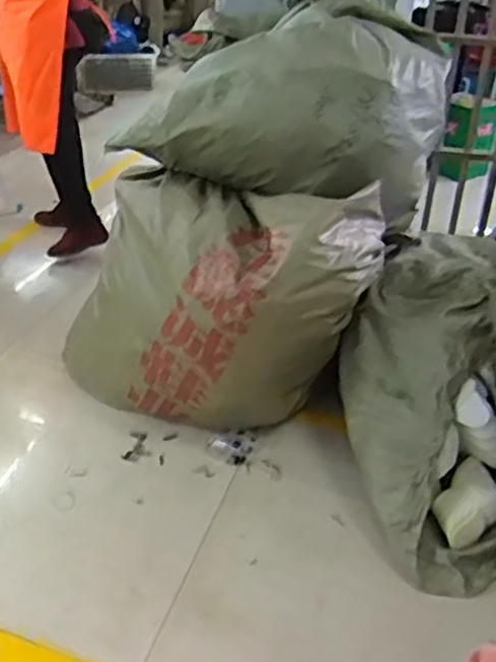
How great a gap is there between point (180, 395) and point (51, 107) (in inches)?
47.77

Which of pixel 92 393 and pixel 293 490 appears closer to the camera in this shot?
pixel 293 490

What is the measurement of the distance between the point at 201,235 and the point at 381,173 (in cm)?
44.6

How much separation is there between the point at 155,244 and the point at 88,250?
0.889 m

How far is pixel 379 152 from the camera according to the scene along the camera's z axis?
1.610 metres

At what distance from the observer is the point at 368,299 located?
1717 millimetres

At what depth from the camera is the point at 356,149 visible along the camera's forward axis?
1580 mm

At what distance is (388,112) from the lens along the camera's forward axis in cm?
157.0

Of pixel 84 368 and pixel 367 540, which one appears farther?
pixel 84 368

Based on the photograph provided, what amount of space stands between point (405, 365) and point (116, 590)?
774mm

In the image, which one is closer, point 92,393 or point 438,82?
point 438,82

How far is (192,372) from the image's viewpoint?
5.236 ft

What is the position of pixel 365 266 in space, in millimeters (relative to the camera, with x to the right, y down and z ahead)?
(251, -140, 1548)

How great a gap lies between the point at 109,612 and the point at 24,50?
1674 millimetres

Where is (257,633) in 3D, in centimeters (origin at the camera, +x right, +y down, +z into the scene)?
(1.4, 53.5, 131.9)

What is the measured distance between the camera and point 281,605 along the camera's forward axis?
4.507 ft

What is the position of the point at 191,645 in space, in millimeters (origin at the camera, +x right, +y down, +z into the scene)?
(-101, 546, 1288)

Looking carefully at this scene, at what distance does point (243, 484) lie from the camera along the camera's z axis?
5.372ft

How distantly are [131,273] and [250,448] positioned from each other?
0.498 m

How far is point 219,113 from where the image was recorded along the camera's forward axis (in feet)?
5.092

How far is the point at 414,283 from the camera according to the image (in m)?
1.698
